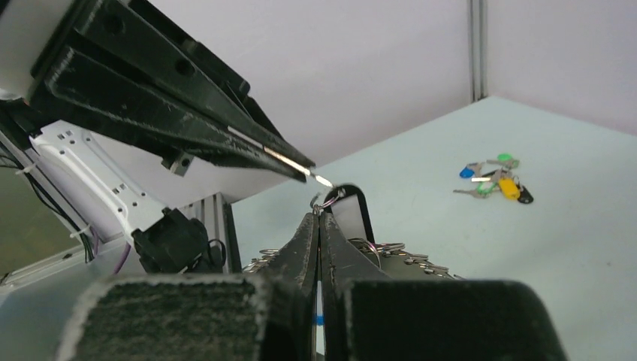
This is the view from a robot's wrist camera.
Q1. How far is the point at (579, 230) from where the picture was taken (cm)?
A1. 42.7

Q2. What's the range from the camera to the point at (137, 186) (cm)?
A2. 44.3

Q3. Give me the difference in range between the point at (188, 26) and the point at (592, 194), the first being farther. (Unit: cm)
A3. 14.2

